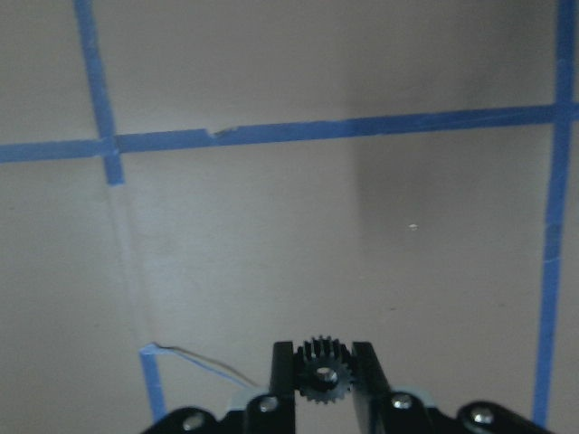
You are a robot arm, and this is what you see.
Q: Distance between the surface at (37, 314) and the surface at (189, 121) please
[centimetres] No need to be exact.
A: 15 cm
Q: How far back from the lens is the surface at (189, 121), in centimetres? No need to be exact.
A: 23 cm
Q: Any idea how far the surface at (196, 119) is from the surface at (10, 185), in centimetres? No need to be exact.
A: 11 cm
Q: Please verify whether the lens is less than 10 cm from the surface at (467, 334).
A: no
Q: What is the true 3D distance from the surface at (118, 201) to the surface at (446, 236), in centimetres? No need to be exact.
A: 19 cm
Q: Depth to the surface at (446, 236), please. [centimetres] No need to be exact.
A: 24 cm
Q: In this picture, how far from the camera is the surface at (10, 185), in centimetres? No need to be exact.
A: 24 cm
